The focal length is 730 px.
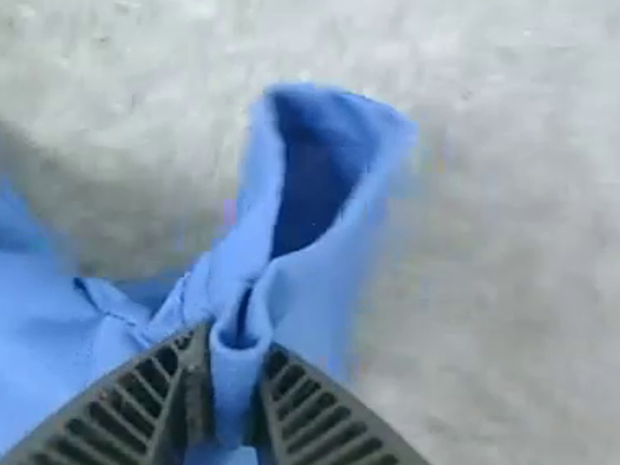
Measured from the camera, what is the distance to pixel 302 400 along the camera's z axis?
0.115 metres

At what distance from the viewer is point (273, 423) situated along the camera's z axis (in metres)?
0.107

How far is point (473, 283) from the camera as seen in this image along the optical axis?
33.3cm

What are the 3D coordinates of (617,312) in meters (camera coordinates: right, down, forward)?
(0.142, 0.037, 0.347)

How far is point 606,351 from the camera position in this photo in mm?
343

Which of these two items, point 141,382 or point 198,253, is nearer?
point 141,382

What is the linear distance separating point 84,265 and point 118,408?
0.642 ft

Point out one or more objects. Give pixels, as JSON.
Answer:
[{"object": "blue shirt", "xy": [304, 217]}]

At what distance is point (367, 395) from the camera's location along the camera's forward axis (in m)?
0.317

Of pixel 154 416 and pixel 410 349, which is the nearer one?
pixel 154 416

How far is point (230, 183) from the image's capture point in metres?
0.312

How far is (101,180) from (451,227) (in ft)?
0.505

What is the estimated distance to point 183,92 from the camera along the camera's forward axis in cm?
31.1

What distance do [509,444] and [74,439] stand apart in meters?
0.268

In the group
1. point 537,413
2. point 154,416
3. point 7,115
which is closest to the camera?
point 154,416

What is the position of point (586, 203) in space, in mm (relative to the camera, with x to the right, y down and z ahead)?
(129, -14, 349)

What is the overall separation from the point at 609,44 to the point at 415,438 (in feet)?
0.684

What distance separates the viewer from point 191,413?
123mm
